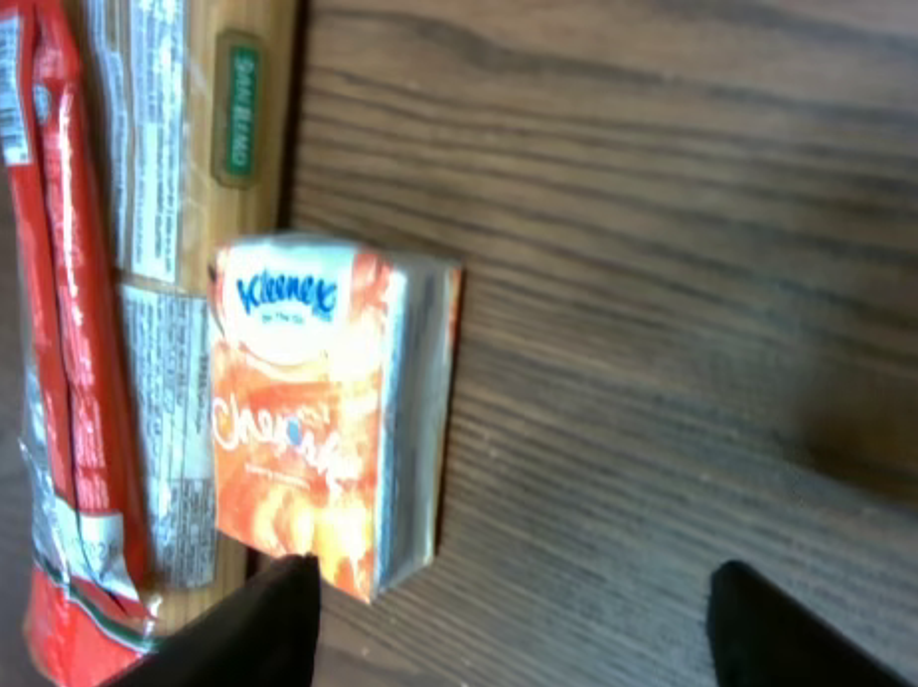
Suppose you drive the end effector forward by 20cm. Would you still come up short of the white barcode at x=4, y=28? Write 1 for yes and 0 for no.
0

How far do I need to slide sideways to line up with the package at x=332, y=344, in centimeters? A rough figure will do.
left: 4cm

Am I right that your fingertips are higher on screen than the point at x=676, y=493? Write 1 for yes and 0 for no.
0

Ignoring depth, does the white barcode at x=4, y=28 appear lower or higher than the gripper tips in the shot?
higher

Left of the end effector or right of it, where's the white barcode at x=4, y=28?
left

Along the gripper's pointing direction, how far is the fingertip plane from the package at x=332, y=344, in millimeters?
48mm

